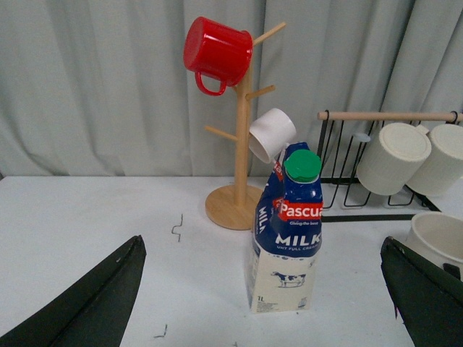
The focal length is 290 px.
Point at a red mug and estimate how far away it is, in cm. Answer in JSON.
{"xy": [218, 50], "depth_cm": 35.3}
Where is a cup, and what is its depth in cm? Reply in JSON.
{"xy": [272, 130], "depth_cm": 46.1}
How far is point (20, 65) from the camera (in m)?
0.47
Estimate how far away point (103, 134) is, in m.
0.56
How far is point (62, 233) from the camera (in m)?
0.47
